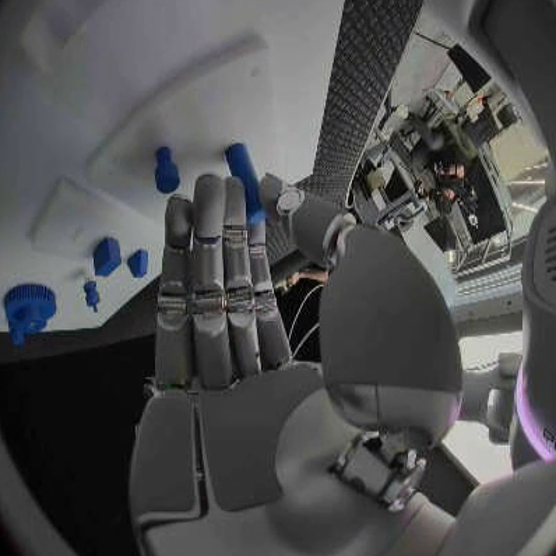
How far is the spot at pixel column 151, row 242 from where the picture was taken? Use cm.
approximately 15.8 centimetres

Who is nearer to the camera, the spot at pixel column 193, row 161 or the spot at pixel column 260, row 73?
the spot at pixel column 260, row 73

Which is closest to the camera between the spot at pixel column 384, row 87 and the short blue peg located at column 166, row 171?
the short blue peg located at column 166, row 171

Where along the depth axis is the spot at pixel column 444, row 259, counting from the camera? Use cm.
approximately 271.4 centimetres

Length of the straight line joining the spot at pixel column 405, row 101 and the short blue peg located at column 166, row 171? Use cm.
approximately 256.1 centimetres

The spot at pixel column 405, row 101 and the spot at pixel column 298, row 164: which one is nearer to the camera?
the spot at pixel column 298, row 164

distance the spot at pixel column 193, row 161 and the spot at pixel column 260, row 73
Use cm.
approximately 6.3 centimetres

